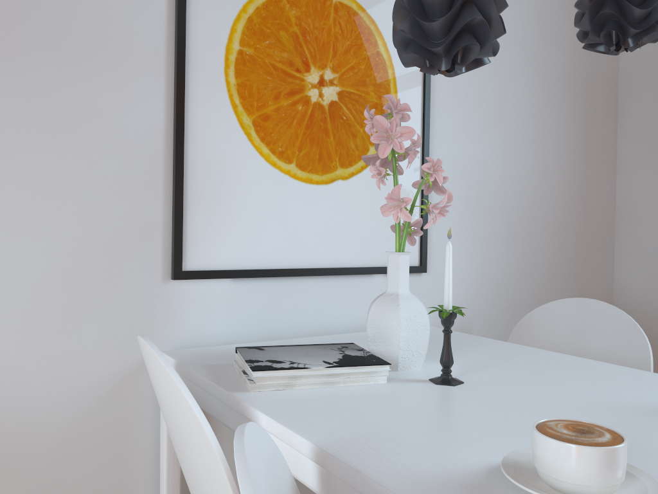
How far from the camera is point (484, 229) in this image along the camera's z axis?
1913 mm

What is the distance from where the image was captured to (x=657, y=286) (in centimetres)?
218

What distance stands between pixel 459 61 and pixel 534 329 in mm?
1167

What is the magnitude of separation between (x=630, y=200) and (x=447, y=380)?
1.63 meters

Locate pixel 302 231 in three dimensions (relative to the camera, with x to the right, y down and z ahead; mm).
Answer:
(-24, -23, 1525)

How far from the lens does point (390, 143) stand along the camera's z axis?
47.0 inches

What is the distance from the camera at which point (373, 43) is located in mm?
1637

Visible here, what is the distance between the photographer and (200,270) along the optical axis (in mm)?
1374

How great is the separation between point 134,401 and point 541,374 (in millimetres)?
890

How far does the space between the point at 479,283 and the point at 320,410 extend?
116cm

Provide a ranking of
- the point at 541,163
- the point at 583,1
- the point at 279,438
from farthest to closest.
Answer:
1. the point at 541,163
2. the point at 583,1
3. the point at 279,438

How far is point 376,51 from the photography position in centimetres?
164

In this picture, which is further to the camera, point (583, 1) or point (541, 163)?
point (541, 163)

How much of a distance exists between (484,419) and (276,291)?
74 centimetres

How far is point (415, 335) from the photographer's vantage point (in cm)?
116

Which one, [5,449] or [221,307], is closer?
[5,449]

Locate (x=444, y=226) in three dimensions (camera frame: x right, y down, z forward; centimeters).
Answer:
(42, -5, 181)

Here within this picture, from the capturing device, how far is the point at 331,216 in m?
1.57

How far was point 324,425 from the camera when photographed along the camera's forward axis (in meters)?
0.82

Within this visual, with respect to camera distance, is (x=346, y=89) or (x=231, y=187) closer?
(x=231, y=187)

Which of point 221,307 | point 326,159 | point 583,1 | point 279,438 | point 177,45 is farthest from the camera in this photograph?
point 326,159

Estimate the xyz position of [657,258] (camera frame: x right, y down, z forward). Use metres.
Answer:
(1.32, 0.07, 2.18)

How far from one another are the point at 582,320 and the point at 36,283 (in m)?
1.46
